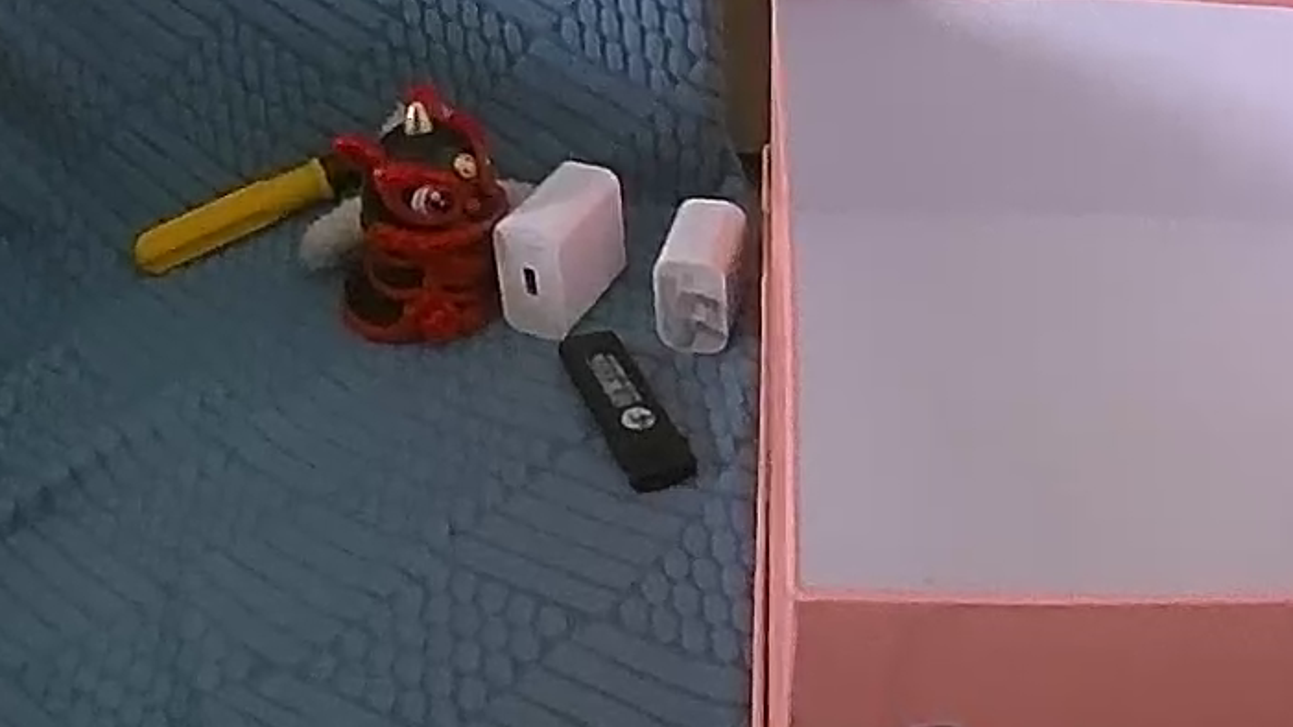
Operator: If a pan meant to centre the pink box at (1247, 417) went the right way but far too far, which edge of the view would the pink box at (1247, 417) drift toward, left or right?
Robot: left
Operator: Of the two upright gridlines in a rule-of-thirds overlay, which one, right or left, is closer to the pink box at (1247, 417)?
Robot: right
